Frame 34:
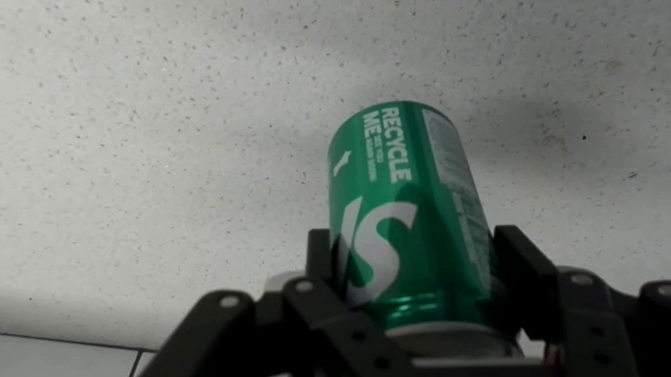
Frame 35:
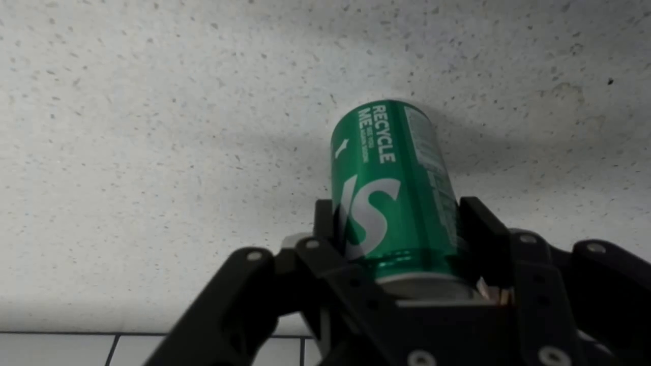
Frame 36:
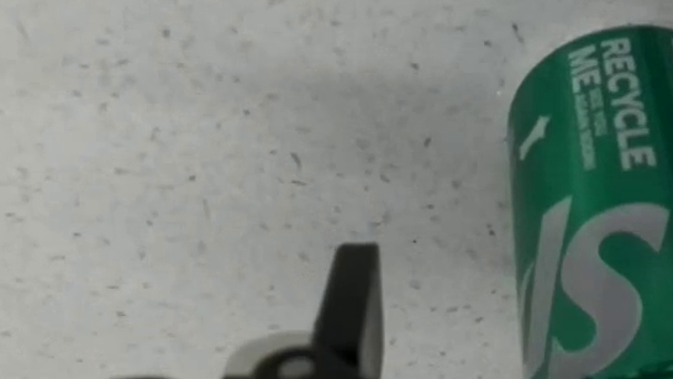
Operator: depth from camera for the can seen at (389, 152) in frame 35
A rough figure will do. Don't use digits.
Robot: Sixteen centimetres.
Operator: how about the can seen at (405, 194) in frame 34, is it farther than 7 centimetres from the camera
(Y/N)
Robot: Y.
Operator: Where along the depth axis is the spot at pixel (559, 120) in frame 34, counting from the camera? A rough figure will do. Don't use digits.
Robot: Thirty-four centimetres.
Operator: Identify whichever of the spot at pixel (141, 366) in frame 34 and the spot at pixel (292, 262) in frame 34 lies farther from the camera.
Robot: The spot at pixel (141, 366) in frame 34.
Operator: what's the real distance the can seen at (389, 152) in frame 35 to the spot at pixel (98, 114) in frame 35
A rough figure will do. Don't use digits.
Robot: Sixteen centimetres.
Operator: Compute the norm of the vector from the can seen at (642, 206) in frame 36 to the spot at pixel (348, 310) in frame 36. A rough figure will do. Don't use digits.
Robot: Six centimetres.
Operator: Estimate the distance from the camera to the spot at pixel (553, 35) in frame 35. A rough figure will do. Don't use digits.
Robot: Seventeen centimetres.
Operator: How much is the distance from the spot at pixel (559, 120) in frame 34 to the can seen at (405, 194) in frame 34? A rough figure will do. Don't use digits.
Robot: Twenty-three centimetres.
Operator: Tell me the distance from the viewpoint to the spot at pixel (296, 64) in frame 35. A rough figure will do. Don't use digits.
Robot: Eighteen centimetres.
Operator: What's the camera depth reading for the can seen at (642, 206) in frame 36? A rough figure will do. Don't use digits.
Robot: Sixteen centimetres.
